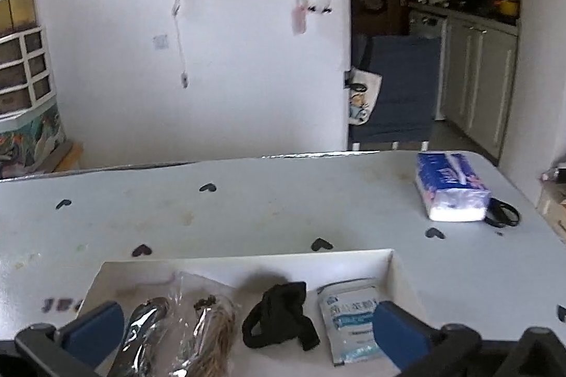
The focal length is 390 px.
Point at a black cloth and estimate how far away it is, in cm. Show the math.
Pixel: (282, 318)
Opposite edges: (242, 325), (304, 316)
Apparent size = √((304 - 242)² + (325 - 316)²) = 63 px
Physical size ≈ 6.0 cm
Depth = focal length · physical size / apparent size = 390 · 6.0 / 63 = 37.1 cm
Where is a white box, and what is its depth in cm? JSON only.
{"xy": [275, 376], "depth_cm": 32.4}
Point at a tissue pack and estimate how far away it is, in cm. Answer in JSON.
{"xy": [449, 184], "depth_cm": 47.3}
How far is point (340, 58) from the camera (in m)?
1.325
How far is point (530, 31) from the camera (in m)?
1.394
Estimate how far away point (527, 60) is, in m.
1.486
